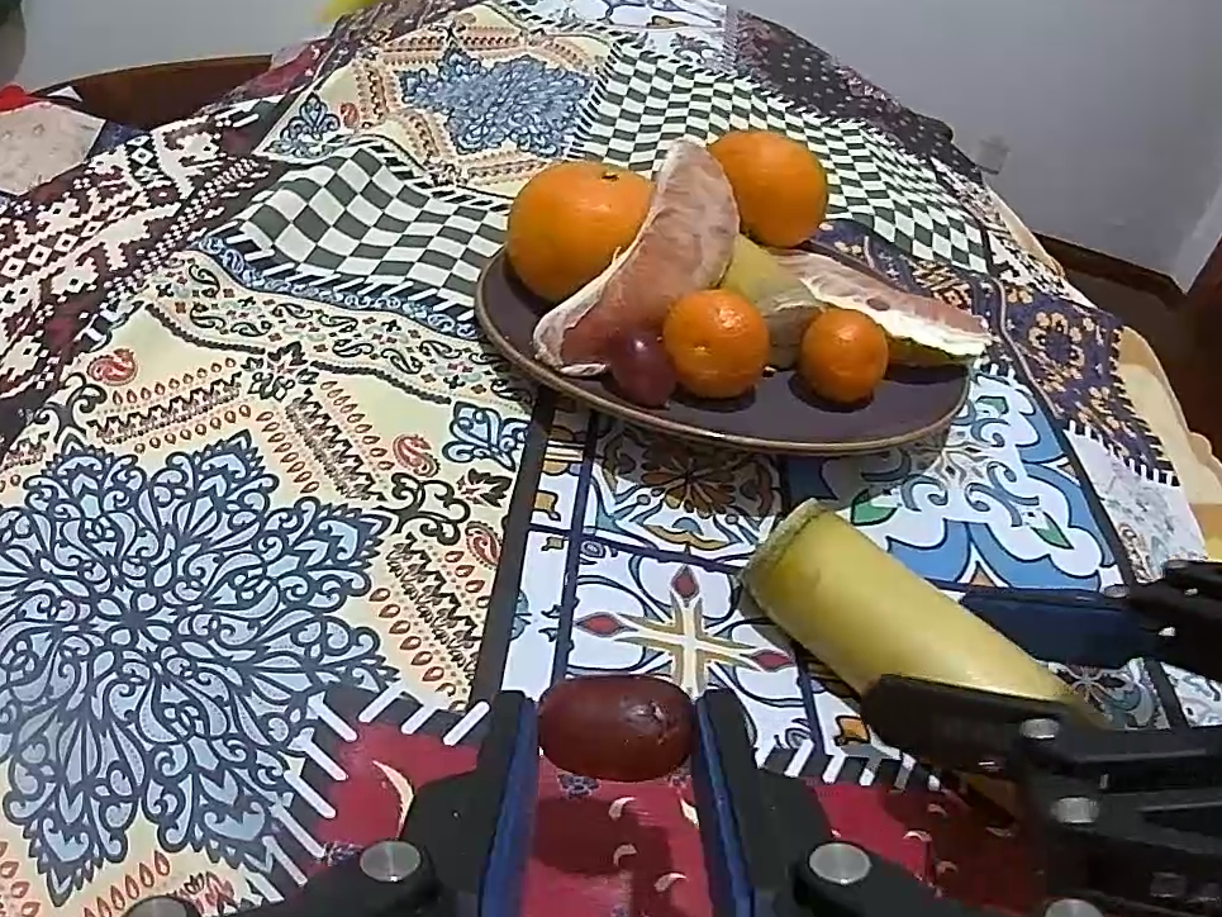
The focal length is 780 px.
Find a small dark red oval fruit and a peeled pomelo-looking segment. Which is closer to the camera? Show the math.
Small dark red oval fruit: at (621, 727), depth ≈ 11.6 cm
Peeled pomelo-looking segment: at (684, 241), depth ≈ 26.2 cm
Comparison: 11.6 < 26.2
Closer to the camera: small dark red oval fruit
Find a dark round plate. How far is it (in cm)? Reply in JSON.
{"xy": [783, 418], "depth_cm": 26.4}
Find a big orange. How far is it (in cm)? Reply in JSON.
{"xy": [579, 212], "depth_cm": 26.5}
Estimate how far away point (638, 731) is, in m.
0.116
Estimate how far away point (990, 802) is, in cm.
17.6
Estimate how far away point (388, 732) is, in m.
0.168
